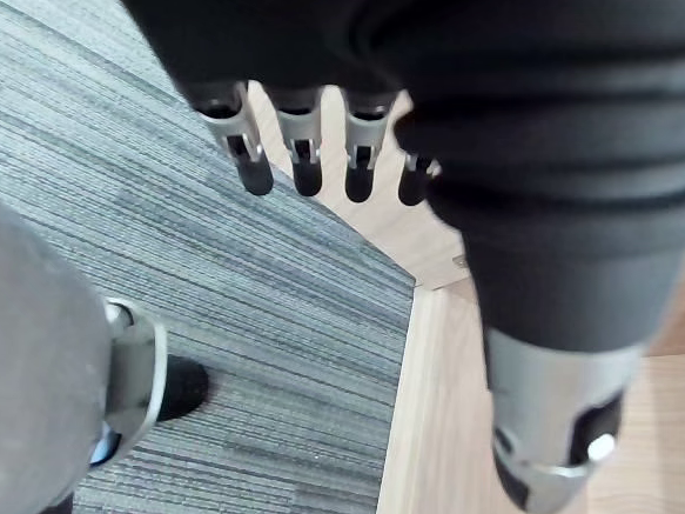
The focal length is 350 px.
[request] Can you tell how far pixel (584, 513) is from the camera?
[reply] 0.501 meters
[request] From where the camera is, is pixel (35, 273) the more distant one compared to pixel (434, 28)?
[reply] Yes
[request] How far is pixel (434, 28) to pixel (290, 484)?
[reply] 0.487 meters
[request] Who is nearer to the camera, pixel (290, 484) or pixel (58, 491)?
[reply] Pixel (58, 491)
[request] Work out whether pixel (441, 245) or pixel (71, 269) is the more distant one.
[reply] Pixel (441, 245)
